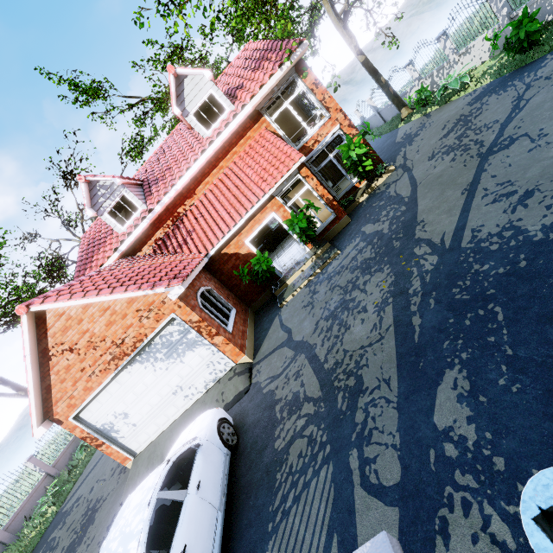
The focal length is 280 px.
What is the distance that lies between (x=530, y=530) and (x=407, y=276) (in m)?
4.80

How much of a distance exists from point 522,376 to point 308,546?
333cm

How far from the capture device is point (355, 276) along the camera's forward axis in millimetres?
7840

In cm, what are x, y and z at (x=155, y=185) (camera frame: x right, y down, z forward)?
(-597, -448, 1359)

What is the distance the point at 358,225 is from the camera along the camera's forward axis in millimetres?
10719

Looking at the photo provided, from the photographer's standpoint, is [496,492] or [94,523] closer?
[496,492]

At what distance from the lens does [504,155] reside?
21.6ft

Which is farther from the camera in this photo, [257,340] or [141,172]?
[141,172]

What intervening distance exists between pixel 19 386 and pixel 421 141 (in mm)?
26681

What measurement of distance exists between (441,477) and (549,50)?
1364 cm

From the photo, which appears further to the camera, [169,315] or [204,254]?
[204,254]

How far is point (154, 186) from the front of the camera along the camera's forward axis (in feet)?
44.3

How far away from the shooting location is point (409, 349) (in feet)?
15.0

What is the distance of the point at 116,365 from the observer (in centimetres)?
855

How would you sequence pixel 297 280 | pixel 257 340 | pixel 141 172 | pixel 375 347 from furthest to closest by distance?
pixel 141 172, pixel 297 280, pixel 257 340, pixel 375 347

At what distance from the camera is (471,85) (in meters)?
12.6

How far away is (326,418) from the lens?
15.8 ft

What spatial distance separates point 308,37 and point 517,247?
906 inches

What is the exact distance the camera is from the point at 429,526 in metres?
2.78

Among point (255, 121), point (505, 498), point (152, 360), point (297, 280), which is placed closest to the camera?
point (505, 498)

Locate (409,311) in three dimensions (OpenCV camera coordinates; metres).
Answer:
(2.50, 0.66, 5.21)

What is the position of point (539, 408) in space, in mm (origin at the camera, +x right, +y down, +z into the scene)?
(2667, 1336, 2803)

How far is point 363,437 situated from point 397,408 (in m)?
0.66
